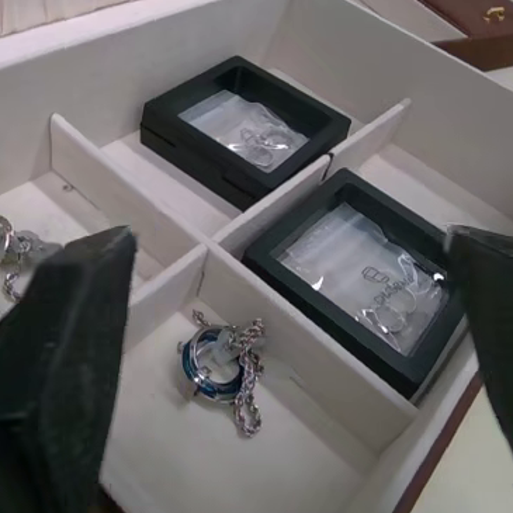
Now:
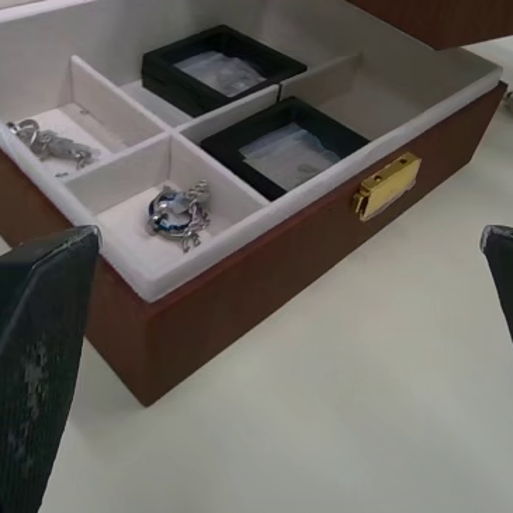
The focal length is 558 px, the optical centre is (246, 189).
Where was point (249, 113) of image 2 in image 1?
[295, 196]
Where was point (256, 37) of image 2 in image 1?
[273, 68]
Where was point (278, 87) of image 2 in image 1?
[329, 159]
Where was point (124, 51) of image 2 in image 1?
[118, 101]
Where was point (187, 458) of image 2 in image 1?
out of view
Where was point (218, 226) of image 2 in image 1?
[278, 378]
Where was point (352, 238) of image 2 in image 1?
hidden
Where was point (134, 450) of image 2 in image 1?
out of view
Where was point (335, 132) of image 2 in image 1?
[401, 220]
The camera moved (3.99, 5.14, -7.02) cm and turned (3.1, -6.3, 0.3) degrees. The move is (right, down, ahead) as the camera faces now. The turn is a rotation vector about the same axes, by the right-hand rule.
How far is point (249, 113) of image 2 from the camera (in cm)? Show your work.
Same point in image 1: (295, 196)
Lens distortion: small
Without the rotation = (295, 196) rotated by (-3.1, 6.3, -0.3) degrees = (358, 226)
Parallax in y = 226 - 113 = 113 px
Pixels from centre = 226 - 189 = 37 px
Depth = (focal length * move down - pixels from centre * move ahead) / parallax = (558 * 5.14 - 37 * (-7.02)) / 113 = (2868.12 - (-259.74)) / 113 = 3127.86 / 113 = 27.7 cm
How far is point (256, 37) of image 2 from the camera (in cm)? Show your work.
Same point in image 1: (273, 68)
Lens distortion: small
Without the rotation = (273, 68) rotated by (-3.1, 6.3, -0.3) degrees = (334, 98)
Parallax in x = 334 - 256 = 78 px
Pixels from centre = 334 - 246 = 88 px
Depth = (focal length * move right - pixels from centre * move ahead) / parallax = (558 * 3.99 - 88 * (-7.02)) / 78 = (2226.42 - (-617.76)) / 78 = 2844.18 / 78 = 36.5 cm
